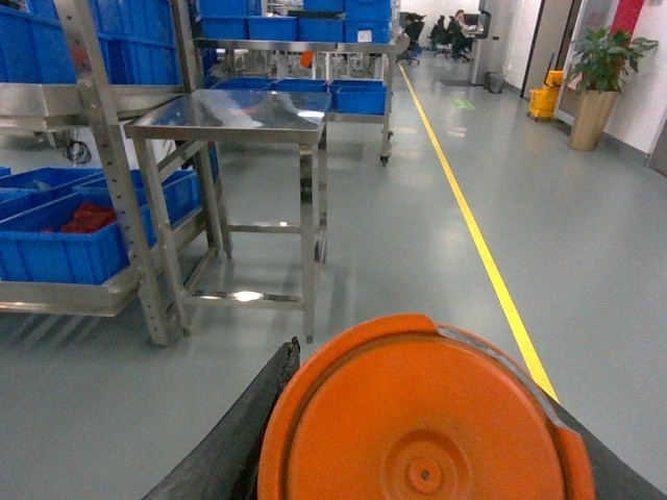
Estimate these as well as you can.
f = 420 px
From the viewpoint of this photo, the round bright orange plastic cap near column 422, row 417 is 6.5 cm away.
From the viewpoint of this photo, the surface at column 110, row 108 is 109.9 cm away.
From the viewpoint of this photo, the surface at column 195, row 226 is 188.4 cm away.
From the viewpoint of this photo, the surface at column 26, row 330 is 159.0 cm away.
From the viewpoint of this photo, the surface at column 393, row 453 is 6.4 cm away.
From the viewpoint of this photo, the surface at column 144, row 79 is 144.2 cm away.
